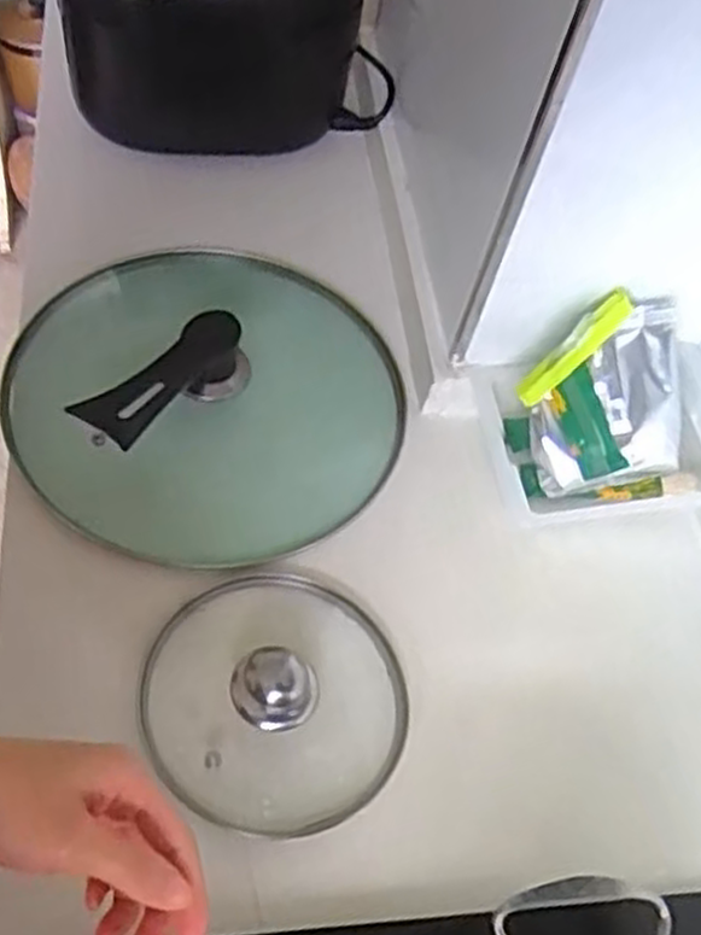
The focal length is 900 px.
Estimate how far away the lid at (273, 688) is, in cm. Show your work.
Endpoints: (137, 705), (409, 705)
Actual span ≈ 17.8 cm
Span in the image = 409 - 137 = 272 px
Depth = focal length × actual span / span in the image = 900 × 17.8 / 272 = 58.9 cm
